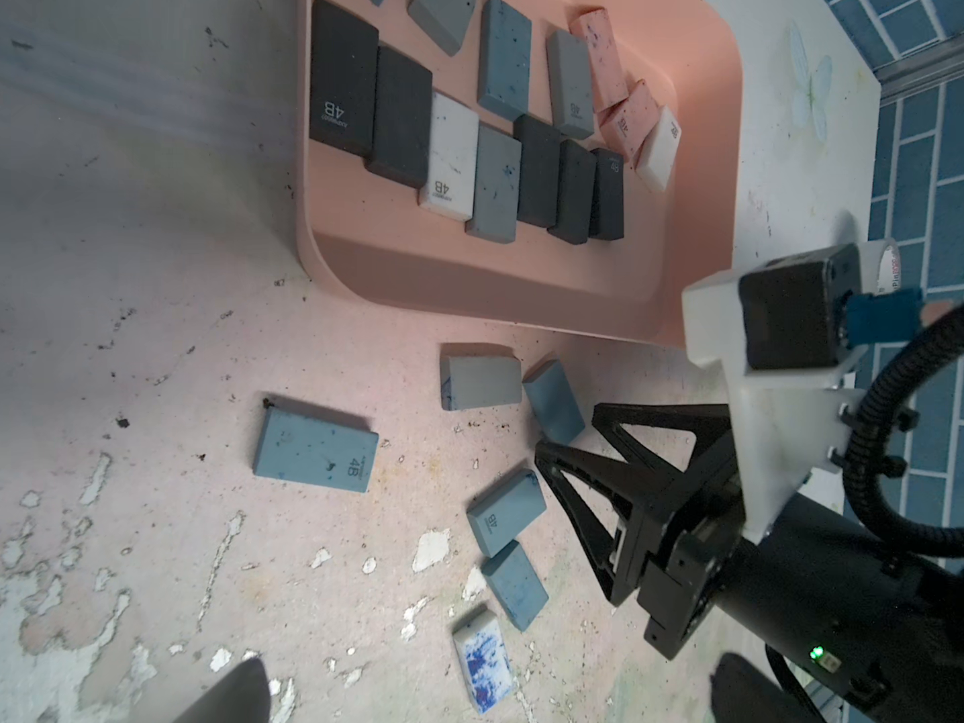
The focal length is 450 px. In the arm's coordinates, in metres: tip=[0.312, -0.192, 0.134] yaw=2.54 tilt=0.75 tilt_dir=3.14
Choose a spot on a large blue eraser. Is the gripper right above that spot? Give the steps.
Large blue eraser: at (317, 452)
Going straight down, the gripper lands at: (315, 518)
Error right in the picture ≈ -0.001 m
Error up in the picture ≈ 0.027 m
Picture right, in the arm's axes = (cos(yaw), sin(yaw)) = (cos(2.54), sin(2.54)) = (-0.824, 0.566)
Picture up, in the arm's axes = (-sin(yaw), cos(yaw)) = (-0.566, -0.824)
Move = error right × picture right + error up × picture up = -0.001 × (-0.824, 0.566) + 0.027 × (-0.566, -0.824) = (-0.014, -0.023) m
New position = tip + move = (0.312, -0.192) + (-0.014, -0.023) = (0.298, -0.215) m
Length of the move = √((-0.014)² + (-0.023)²) = 0.027 m
Lined up (within 0.02 m)? 0.027 ≥ 0.02, so no
